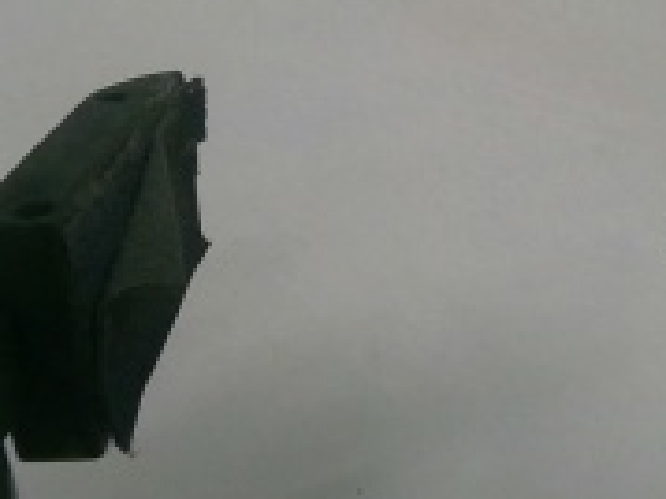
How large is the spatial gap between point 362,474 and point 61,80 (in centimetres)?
11.2

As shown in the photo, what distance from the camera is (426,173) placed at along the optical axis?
0.586ft

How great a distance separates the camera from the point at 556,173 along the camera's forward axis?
0.601 feet

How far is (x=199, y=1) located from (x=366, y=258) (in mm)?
91

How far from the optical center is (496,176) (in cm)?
18.1

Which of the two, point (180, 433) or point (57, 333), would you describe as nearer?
point (57, 333)

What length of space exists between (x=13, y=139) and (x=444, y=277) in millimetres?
94

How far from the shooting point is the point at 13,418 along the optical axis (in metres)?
0.082

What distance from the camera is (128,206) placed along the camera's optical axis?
8.8 centimetres

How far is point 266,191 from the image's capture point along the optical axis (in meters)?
0.171

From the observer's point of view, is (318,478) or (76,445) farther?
(318,478)

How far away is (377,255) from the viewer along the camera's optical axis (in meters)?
0.163

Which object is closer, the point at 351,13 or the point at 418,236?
the point at 418,236

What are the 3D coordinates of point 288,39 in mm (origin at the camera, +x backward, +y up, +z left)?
(-203, 54, 11)

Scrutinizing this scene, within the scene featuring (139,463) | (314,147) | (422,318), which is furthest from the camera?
(314,147)

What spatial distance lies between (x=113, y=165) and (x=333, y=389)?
0.236 ft

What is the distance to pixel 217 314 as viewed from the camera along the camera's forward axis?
15.1cm

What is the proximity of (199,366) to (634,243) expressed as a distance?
96 mm

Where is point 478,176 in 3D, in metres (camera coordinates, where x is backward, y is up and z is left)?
(-0.180, 0.017, -0.033)

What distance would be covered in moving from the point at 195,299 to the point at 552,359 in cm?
6.8

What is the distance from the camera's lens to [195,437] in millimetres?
136

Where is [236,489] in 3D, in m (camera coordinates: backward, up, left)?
(-0.132, -0.037, 0.015)

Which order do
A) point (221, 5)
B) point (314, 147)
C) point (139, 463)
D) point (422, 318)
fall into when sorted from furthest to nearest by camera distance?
point (221, 5) > point (314, 147) > point (422, 318) > point (139, 463)
